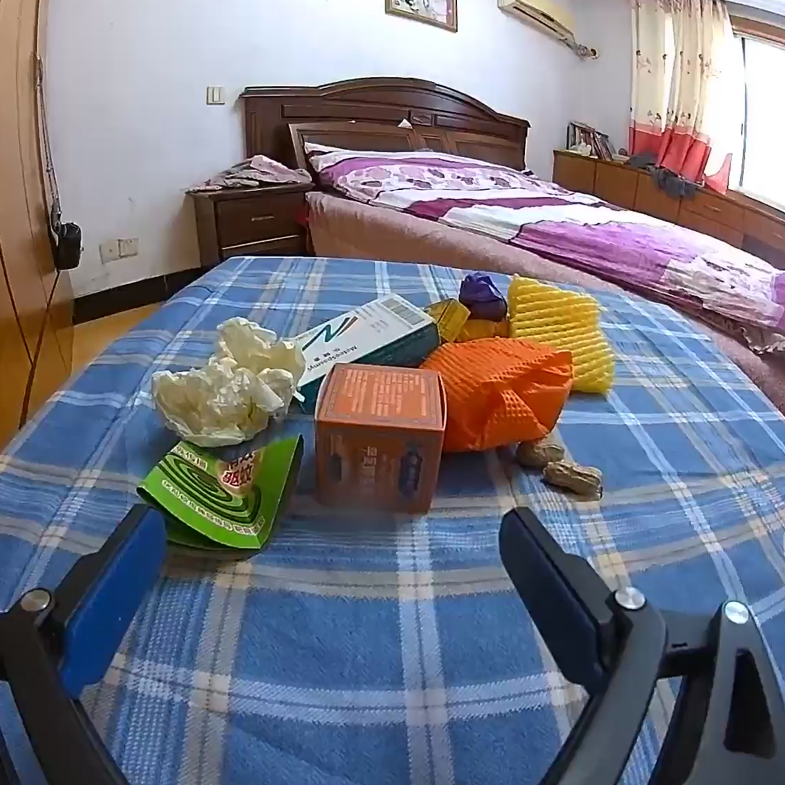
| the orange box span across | 2 inches |
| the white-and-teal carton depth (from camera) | 9 inches |
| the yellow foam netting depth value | 10 inches |
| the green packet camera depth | 7 inches |
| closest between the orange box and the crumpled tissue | The orange box |
